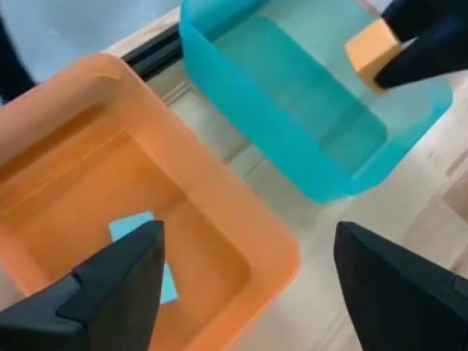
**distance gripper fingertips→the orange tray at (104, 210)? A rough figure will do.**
From the fingertips, the distance to the orange tray at (104, 210) comes to 202 mm.

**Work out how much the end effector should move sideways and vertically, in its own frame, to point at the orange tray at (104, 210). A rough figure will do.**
To center the orange tray at (104, 210) on the tool axis, the gripper moves 92 mm to the left and 70 mm down.

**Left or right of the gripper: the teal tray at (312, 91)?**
To line up with the teal tray at (312, 91), the gripper must shift right.

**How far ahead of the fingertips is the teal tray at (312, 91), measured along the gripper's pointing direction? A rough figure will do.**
The approach-axis offset between the TCP and the teal tray at (312, 91) is 268 mm.

